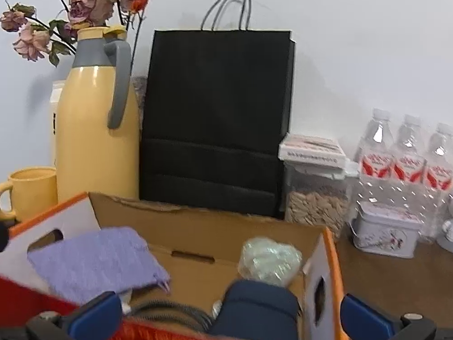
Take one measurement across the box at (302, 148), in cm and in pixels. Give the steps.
True size ≈ 9.9 cm
Edge pixels: (279, 145), (345, 155)
Size in the image = √((345 − 279)² + (155 − 145)²) = 67 px
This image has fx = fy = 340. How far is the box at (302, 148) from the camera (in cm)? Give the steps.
Distance from the camera = focal length × true size ÷ size in the image = 340 × 9.9 ÷ 67 = 50.2 cm
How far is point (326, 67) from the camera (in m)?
0.569
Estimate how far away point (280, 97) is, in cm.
49.5
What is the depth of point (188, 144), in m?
0.570
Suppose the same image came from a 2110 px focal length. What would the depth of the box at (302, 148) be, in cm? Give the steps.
Distance from the camera = focal length × true size ÷ size in the image = 2110 × 9.9 ÷ 67 = 311.8 cm
